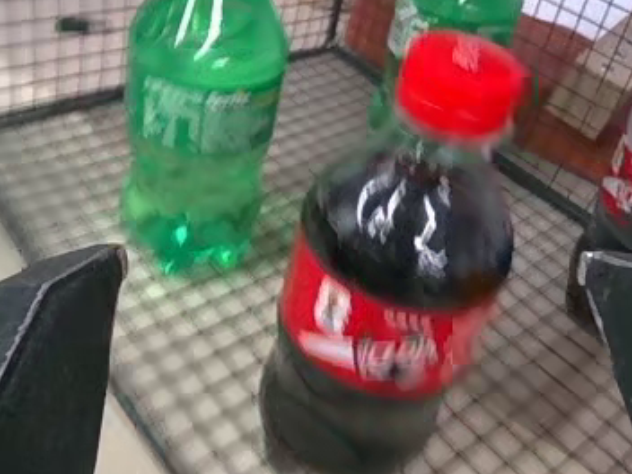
Q: nearer the camera? point (561, 106) or point (523, 412)
Answer in a sentence.
A: Pretty sure it's point (523, 412).
Q: How far is it from point (225, 178) over to point (523, 412)? Tell me briefly.
A: roughly 15.5 cm
Q: how far away is point (225, 178) from the camera in this shot
Tell me briefly.
A: Around 29.0 cm.
Q: the depth at point (406, 449)? Answer in a sentence.
A: That's 23.3 cm.
Q: Next: depth of point (126, 358) minus depth of point (430, 406). Tell me briefly.
A: By about 6.4 cm.
Q: How far would I have to move to get from point (374, 300) to point (430, 406) in a straight line? Tell me briefly.
A: Best guess: 4.8 cm.
Q: What distance separates point (126, 358) from point (406, 449)? Tell me briefly.
A: roughly 11.7 cm
